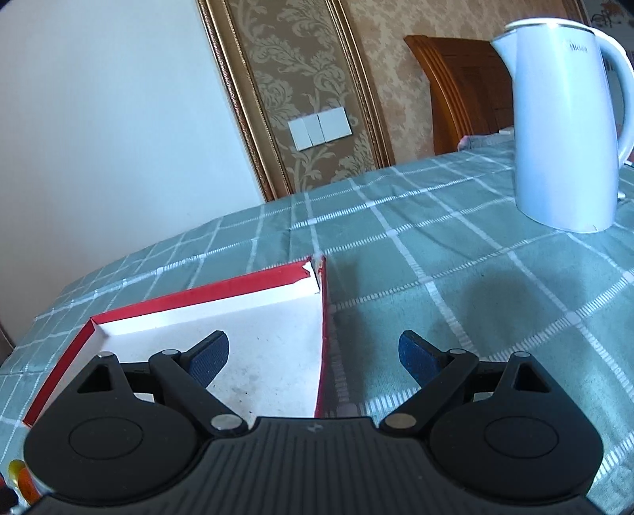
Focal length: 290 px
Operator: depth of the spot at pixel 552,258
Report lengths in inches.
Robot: It's about 8.2 in away.
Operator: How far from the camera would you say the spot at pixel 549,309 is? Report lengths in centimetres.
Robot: Approximately 16.8 cm.
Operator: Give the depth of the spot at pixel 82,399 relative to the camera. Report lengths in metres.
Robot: 0.051 m from the camera.
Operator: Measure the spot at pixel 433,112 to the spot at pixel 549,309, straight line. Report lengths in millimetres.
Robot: It's about 917 mm.
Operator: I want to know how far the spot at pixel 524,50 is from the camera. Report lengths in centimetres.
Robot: 17.9 cm, roughly.
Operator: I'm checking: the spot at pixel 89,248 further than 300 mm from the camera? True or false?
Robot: true
